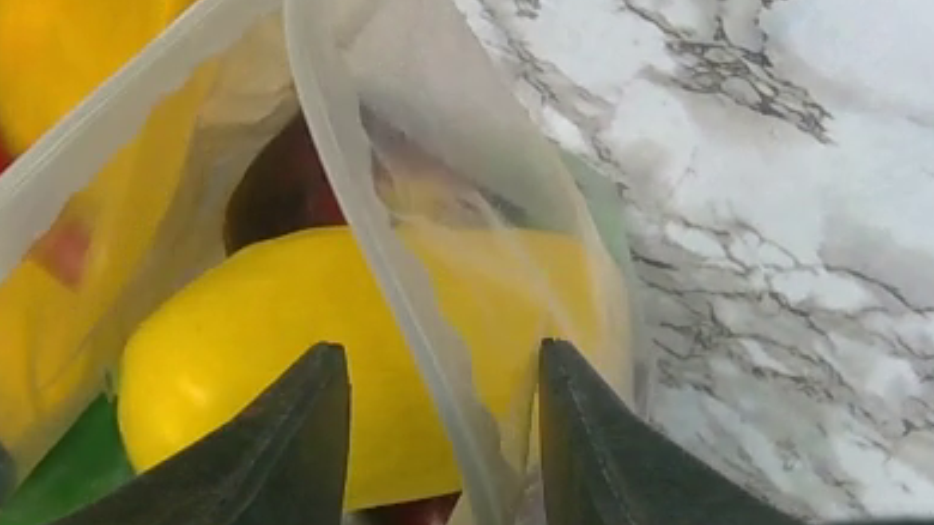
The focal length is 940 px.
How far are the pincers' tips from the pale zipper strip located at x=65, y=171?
74 millimetres

